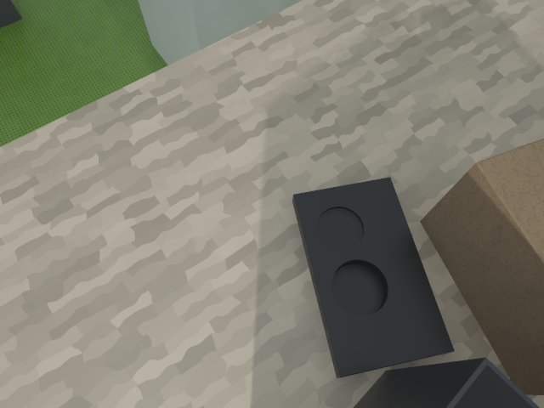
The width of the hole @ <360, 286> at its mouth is 4 cm.
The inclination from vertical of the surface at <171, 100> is 90°.
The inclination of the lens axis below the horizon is 66°.
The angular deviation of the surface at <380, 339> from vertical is 90°.
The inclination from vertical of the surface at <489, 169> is 89°.
